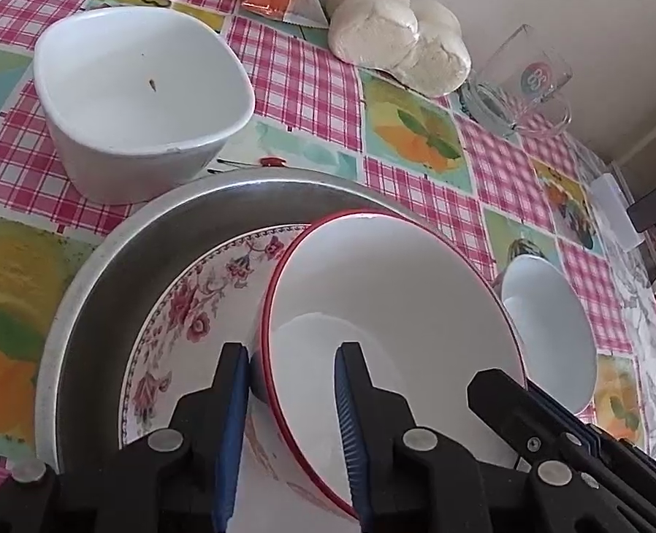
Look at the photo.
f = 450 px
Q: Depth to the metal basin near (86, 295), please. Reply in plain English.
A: The estimated depth of the metal basin near (86, 295) from the camera is 5.4 in.
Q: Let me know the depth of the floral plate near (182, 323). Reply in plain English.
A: The estimated depth of the floral plate near (182, 323) from the camera is 6.6 in.
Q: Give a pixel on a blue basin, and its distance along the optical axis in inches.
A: I can't see the blue basin here.
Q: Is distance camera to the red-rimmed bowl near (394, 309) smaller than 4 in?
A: No.
